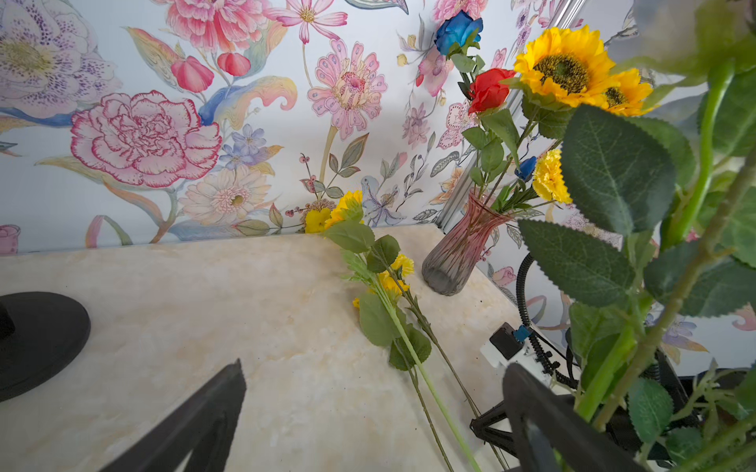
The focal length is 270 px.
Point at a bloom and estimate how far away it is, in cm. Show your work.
Position in the image: (140, 138)
Edges: (140, 184), (151, 91)
Size in pixels = √((151 − 140)² + (184 − 91)²) = 94 px
Real size ≈ 12.4 cm
Distance = focal length × real size / size in pixels = 270 × 12.4 / 94 = 35.6 cm
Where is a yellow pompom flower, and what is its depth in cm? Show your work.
Position in the image: (549, 187)
Edges: (543, 156), (553, 200)
Size in pixels = √((553 − 543)² + (200 − 156)²) = 45 px
Real size ≈ 5.8 cm
Distance = focal length × real size / size in pixels = 270 × 5.8 / 45 = 34.8 cm
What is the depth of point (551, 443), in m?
0.07
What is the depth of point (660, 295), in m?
0.13
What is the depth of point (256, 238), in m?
0.51
